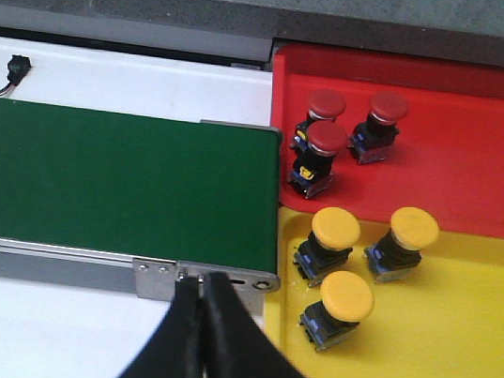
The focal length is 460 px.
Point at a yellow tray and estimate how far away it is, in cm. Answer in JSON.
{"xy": [423, 359], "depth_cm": 38.2}
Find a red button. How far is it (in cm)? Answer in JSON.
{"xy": [328, 104], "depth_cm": 45.2}
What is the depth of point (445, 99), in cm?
57.7
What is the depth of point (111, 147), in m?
0.416
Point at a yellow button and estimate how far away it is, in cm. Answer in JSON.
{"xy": [346, 294], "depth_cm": 33.3}
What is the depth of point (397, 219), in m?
0.377
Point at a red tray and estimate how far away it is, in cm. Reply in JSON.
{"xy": [442, 168], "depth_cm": 50.9}
